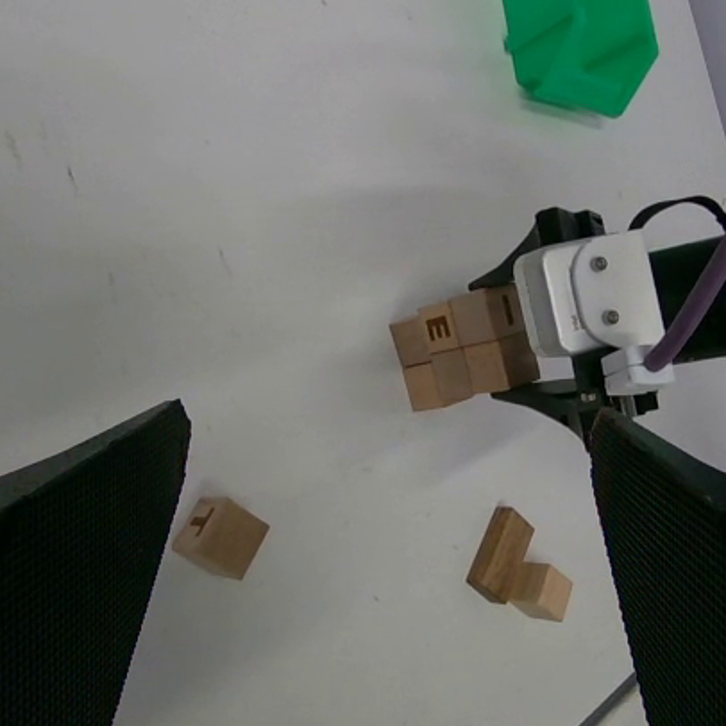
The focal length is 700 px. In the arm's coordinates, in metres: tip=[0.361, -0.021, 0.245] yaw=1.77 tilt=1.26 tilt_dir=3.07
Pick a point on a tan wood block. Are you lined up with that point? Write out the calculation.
Tan wood block: at (544, 589)
Spot straight below the gripper: (80, 475)
Gap right in the picture ~ 0.301 m
Gap up in the picture ~ -0.060 m
Picture right, in the arm's axes = (cos(yaw), sin(yaw)) = (cos(1.77), sin(1.77)) = (-0.198, 0.980)
Picture up, in the arm's axes = (-sin(yaw), cos(yaw)) = (-0.980, -0.198)
Move = gap right * picture right + gap up * picture up = 0.301 * (-0.198, 0.980) + (-0.060) * (-0.980, -0.198) = (-0.001, 0.307) m
Target = tip + move = (0.361, -0.021) + (-0.001, 0.307) = (0.360, 0.286) m
Length of the move = sqrt((-0.001)**2 + 0.307**2) = 0.307 m
Lined up (within 0.02 m)? 0.307 >= 0.02, so no
